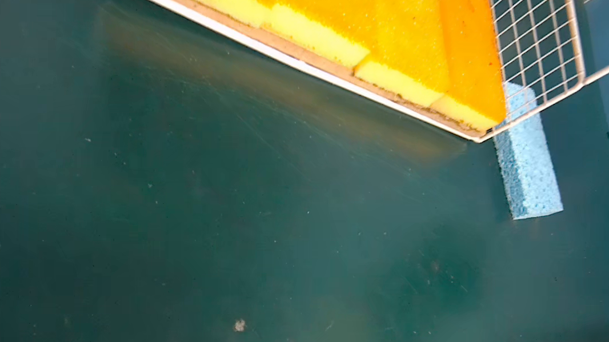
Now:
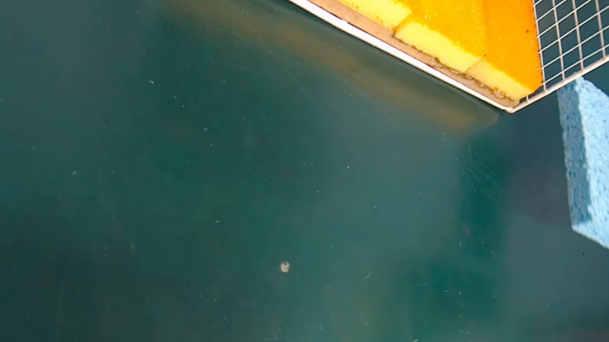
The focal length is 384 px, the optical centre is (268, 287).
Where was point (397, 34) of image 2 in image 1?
[357, 73]
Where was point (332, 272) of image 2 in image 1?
[292, 325]
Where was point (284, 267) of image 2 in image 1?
[239, 326]
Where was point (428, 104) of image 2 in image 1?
[392, 139]
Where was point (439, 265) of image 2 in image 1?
[407, 306]
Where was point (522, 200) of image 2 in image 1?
[492, 229]
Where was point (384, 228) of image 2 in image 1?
[348, 273]
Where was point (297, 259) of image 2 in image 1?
[254, 316]
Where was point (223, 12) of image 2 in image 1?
[170, 60]
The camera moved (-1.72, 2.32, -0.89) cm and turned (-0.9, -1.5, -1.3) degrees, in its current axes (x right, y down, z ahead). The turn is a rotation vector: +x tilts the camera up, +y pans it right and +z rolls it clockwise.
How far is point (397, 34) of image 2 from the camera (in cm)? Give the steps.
Same point in image 1: (357, 73)
Lens distortion: small, but non-square pixels can throw off triangulation
Depth by eye ≈ 23.5 cm
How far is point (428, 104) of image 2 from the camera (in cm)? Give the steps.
Same point in image 1: (392, 139)
Lens distortion: small, but non-square pixels can throw off triangulation
Depth by eye ≈ 27.2 cm
